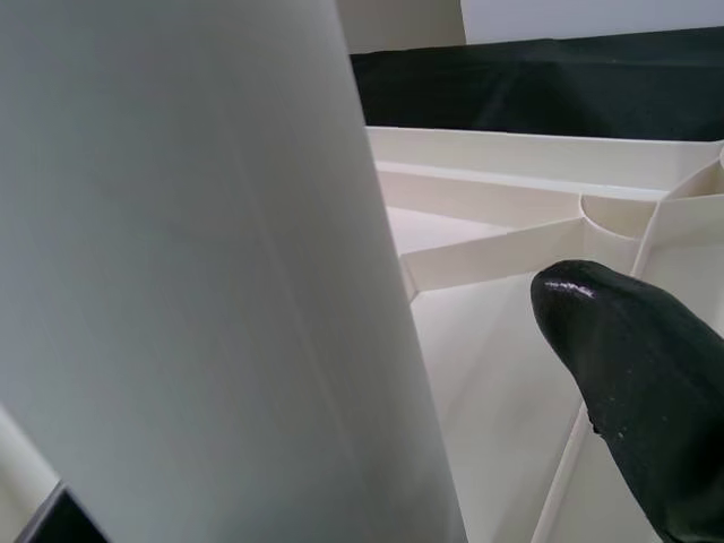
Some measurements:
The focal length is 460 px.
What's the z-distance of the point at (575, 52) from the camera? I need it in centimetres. roughly 45.7 cm
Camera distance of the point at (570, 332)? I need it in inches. roughly 3.3 in
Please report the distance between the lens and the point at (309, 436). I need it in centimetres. roughly 6.2 cm
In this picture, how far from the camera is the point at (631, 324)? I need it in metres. roughly 0.071 m
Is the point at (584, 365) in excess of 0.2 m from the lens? no
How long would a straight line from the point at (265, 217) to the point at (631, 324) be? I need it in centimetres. roughly 5.7 cm
